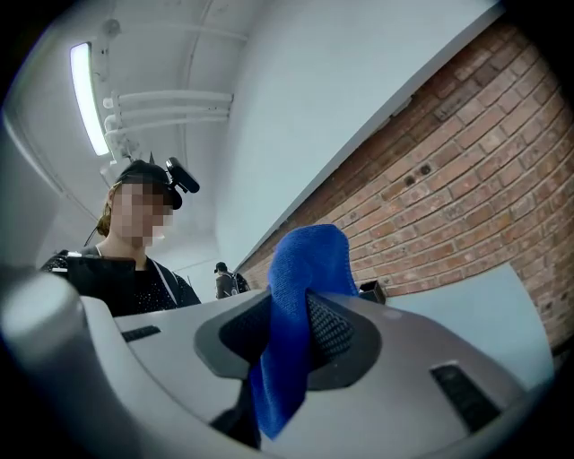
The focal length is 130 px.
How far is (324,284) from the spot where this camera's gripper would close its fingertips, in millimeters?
37

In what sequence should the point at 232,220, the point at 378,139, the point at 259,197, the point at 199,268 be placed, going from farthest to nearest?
the point at 199,268
the point at 232,220
the point at 259,197
the point at 378,139

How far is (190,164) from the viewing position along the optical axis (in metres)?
1.853

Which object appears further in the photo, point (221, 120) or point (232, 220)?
point (232, 220)

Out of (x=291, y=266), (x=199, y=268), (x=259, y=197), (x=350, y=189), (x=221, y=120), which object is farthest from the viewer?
(x=199, y=268)

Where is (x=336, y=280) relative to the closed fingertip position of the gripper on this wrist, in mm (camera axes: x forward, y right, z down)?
(8, 50, -3)

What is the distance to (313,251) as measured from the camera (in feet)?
0.371

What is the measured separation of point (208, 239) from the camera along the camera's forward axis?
3946 mm

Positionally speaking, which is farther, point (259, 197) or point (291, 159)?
point (259, 197)

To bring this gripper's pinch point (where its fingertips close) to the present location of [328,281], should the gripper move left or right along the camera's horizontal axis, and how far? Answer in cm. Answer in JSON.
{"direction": "right", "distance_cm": 4.2}

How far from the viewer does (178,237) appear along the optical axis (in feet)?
11.369

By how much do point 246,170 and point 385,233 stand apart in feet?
3.727

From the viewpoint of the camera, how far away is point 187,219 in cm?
307.2

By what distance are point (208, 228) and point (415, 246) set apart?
463.3 centimetres

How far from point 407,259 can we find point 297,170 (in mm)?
651

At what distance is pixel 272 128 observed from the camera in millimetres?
727

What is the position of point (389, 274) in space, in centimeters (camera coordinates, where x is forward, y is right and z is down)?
(52.9, 46.8, 23.4)

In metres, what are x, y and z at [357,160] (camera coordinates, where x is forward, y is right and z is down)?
(0.536, 0.303, -0.289)

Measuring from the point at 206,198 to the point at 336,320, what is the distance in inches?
132.68

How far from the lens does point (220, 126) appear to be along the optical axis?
4.961 ft

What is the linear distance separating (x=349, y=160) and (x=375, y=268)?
21.00 inches

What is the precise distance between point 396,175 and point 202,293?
4.859m

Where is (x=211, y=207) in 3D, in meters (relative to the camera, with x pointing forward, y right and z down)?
(3.131, -1.968, -0.434)

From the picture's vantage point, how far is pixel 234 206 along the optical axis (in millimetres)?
1636

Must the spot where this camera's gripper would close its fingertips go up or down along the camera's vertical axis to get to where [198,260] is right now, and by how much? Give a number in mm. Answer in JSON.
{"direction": "down", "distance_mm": 1036}

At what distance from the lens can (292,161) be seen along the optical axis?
0.664 meters
